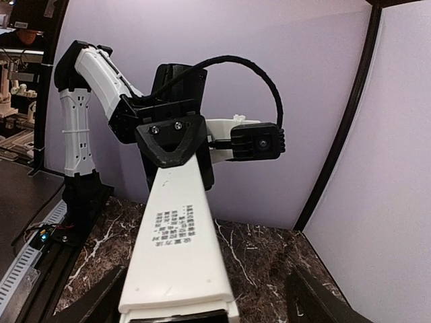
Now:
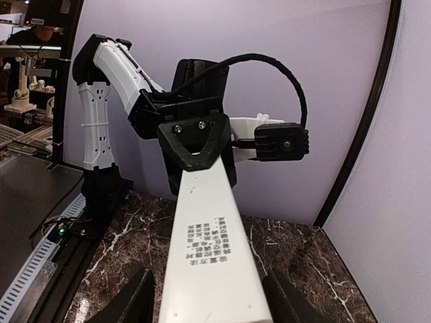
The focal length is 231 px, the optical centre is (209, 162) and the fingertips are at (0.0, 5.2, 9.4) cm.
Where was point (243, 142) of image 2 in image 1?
[220, 143]
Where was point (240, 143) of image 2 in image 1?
[217, 144]
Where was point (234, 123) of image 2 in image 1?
[210, 124]
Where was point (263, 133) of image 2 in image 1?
[239, 133]
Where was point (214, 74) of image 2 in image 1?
[191, 77]
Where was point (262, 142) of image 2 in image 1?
[239, 142]
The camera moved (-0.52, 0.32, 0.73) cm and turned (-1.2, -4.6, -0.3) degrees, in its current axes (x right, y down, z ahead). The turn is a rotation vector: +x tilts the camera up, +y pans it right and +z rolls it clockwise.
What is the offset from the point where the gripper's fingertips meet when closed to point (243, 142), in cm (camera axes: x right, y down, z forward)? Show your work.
In image 1: (220, 143)
Lens distortion: small
Without the rotation = (220, 143) rotated by (1.2, 4.6, 0.3) degrees = (239, 138)
Parallax in x = 239 - 243 = -4 px, too small to triangulate
Estimated depth ~ 23.7 cm
Right of the camera = (x - centre x) * depth / focal length = (243 - 209) * 23.7 / 231 = 3.5 cm
Down from the camera = (y - centre y) * depth / focal length = (142 - 162) * 23.7 / 231 = -2.1 cm
Offset = (right, down, depth) - fingertips = (3.5, -2.1, 23.7) - (0.0, 5.2, 9.4) = (3.5, -7.3, 14.3) cm
Between the fingers? no
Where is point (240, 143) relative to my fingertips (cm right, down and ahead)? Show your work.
In image 1: (217, 144)
Lens distortion: small
Without the rotation = (217, 144) rotated by (1.2, 4.6, 0.3) degrees = (236, 139)
Parallax in x = 236 - 240 = -4 px, too small to triangulate
Estimated depth ~ 23.8 cm
Right of the camera = (x - centre x) * depth / focal length = (240 - 209) * 23.8 / 231 = 3.2 cm
Down from the camera = (y - centre y) * depth / focal length = (143 - 162) * 23.8 / 231 = -2.0 cm
Offset = (right, down, depth) - fingertips = (3.2, -2.0, 23.8) - (0.0, 5.2, 9.4) = (3.2, -7.2, 14.4) cm
Between the fingers? no
